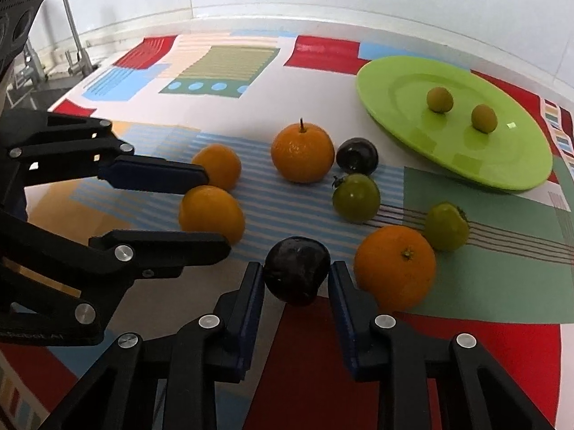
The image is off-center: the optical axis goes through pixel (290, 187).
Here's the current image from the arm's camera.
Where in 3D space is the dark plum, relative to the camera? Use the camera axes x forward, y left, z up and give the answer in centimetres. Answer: [10.4, -0.1, -3.1]
